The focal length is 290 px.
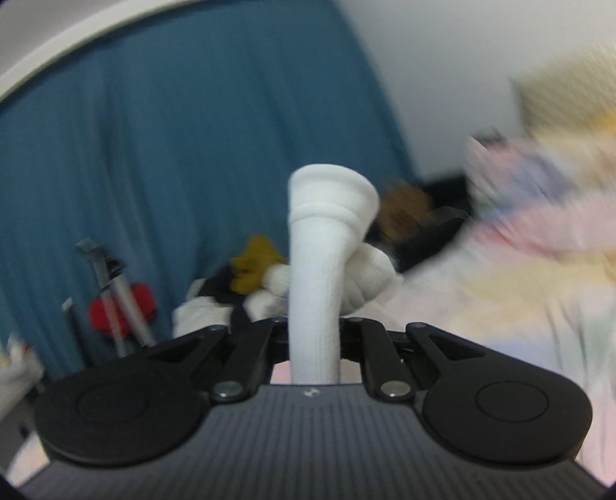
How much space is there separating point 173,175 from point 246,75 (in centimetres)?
75.3

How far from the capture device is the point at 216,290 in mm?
1224

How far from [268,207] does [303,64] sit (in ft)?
3.160

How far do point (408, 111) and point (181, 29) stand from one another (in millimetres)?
1615

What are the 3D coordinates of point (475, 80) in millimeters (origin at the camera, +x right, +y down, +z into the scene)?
(778, -791, 1052)

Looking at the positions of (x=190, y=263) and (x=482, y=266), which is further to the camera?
(x=190, y=263)

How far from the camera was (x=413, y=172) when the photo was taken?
1.743 metres

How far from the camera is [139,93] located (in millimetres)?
1325

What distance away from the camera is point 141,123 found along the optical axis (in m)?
1.340

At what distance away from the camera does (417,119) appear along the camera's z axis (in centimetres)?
153.5

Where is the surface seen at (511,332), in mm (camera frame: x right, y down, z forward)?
(268, 120, 308)

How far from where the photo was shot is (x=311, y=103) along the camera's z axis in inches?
62.38

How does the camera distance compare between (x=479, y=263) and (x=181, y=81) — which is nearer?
(x=479, y=263)

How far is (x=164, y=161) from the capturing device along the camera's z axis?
4.557 ft

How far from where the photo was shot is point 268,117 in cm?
153.1

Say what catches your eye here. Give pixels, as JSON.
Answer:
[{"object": "ribbed white cuff", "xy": [318, 269]}]

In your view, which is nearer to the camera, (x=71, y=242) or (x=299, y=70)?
(x=71, y=242)

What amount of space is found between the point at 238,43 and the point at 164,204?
1.126m
